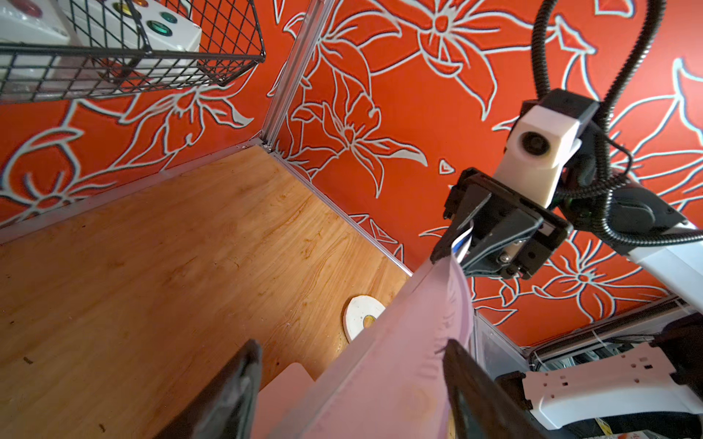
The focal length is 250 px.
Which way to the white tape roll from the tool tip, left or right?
Should be right.

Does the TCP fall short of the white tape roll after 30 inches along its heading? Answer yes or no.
no

